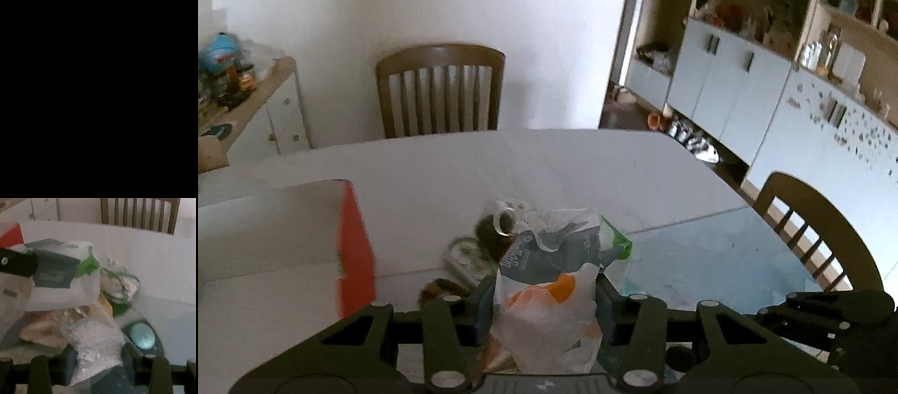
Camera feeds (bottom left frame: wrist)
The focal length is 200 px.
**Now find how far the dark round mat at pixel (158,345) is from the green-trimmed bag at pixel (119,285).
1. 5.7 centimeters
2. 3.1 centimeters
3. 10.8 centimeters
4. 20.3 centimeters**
3.

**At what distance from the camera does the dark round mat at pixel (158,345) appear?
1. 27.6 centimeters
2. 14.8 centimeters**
1.

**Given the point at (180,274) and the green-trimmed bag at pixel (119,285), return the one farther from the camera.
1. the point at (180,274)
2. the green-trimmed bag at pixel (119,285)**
1.

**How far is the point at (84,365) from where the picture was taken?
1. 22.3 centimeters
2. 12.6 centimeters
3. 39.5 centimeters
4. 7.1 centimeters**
2.

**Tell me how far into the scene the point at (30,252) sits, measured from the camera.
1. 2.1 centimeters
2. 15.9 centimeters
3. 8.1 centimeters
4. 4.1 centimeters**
2.

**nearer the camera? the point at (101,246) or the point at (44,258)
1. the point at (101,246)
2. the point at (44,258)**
2.

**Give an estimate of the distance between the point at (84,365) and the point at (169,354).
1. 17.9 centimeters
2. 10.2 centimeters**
1.

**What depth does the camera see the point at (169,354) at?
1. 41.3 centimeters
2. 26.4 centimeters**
2.

